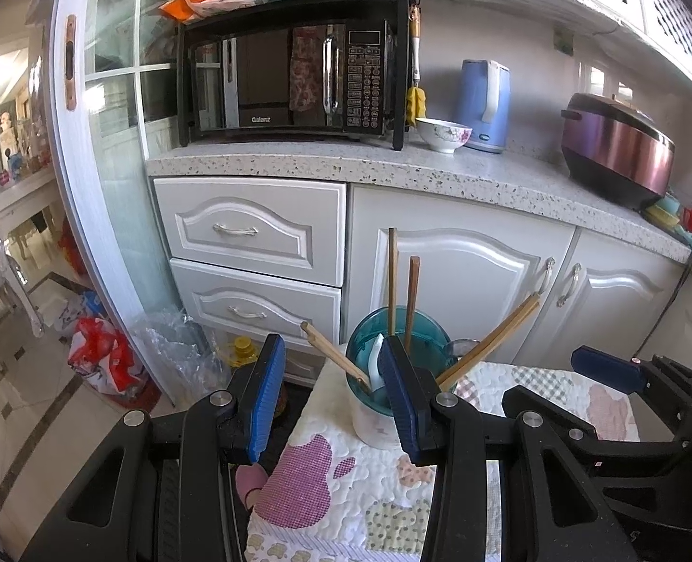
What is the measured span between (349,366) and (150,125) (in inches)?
28.95

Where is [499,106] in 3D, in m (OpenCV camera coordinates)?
(0.389, -0.429, 0.573)

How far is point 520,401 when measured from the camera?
11.3 cm

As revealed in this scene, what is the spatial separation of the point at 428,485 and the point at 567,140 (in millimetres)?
811

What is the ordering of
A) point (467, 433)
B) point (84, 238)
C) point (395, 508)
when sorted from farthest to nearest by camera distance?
1. point (84, 238)
2. point (395, 508)
3. point (467, 433)

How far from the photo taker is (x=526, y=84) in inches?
24.62

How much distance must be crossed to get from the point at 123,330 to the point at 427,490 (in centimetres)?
73.0

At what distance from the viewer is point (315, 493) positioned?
27.4 centimetres

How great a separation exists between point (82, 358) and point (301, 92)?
1.042 m

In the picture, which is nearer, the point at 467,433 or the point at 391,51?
the point at 467,433

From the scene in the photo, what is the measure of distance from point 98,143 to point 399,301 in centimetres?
74.7

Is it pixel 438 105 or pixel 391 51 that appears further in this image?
pixel 438 105

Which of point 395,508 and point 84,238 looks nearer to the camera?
point 395,508

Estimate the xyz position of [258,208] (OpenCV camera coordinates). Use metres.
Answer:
(-0.168, -0.139, 0.541)

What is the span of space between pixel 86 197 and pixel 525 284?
90.6cm

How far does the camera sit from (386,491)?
27.9 cm

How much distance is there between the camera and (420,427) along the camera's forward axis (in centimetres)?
7.2

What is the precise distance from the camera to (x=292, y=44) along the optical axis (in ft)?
1.419

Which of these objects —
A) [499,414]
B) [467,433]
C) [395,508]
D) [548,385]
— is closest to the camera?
[467,433]

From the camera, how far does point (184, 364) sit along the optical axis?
21.98 inches

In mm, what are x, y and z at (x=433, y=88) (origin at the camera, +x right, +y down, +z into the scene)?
(268, -567, 718)

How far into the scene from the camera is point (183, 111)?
552 mm

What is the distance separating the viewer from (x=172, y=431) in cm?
6.6
